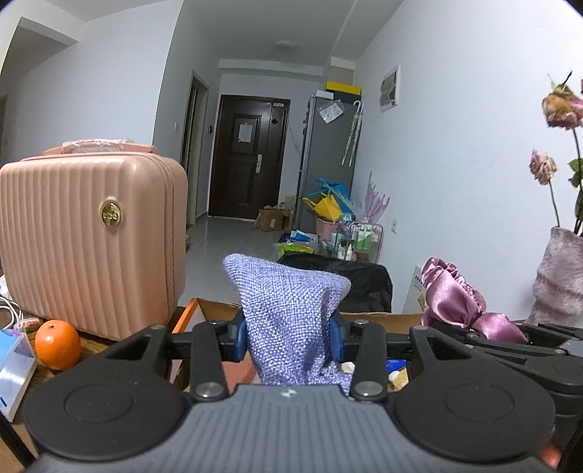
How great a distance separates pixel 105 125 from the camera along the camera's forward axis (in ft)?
6.608

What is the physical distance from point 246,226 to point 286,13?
10.066 feet

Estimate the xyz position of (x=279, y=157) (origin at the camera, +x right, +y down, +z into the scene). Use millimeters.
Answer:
(-173, -1412, 4330)

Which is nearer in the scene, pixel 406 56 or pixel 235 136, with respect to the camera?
pixel 406 56

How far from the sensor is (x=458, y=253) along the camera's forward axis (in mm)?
988

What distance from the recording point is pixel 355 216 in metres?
2.143

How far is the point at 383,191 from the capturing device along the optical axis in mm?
1886

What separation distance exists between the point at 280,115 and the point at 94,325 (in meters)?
4.440

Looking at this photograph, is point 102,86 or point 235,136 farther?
point 235,136

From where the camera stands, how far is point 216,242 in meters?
3.270

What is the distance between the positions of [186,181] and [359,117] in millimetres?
2654

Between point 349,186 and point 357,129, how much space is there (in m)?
0.613

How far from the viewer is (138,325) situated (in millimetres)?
267

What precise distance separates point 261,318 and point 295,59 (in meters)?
4.324

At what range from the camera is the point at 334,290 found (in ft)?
0.442

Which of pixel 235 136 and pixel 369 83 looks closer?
pixel 369 83

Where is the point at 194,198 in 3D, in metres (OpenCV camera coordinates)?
(-1.341, -0.641, 3.640)

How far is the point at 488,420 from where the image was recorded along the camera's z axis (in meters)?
0.038

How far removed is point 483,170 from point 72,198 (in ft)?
3.884

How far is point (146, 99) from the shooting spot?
200.0cm

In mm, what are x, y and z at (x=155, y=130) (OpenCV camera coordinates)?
(-1242, -1042, 2133)

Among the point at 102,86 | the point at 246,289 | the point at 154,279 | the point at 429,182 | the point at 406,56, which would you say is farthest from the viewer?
the point at 102,86

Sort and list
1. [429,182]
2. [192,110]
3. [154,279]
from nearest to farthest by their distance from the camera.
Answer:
[154,279], [429,182], [192,110]
